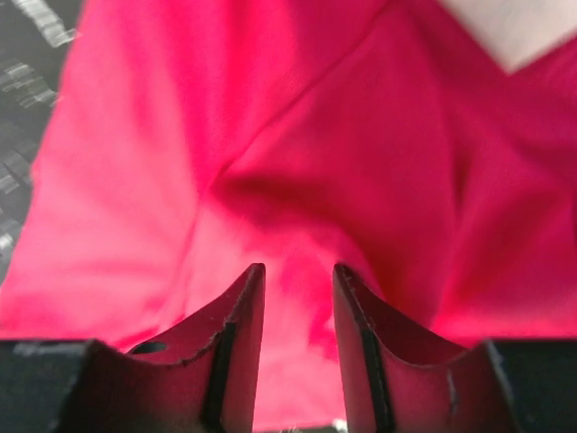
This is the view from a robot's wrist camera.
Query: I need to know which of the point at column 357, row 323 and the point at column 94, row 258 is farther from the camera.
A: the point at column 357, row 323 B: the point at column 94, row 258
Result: B
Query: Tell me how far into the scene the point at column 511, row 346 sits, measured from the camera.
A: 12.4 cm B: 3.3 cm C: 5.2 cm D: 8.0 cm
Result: B
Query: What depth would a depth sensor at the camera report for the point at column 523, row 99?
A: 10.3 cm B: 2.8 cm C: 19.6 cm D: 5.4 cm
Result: A
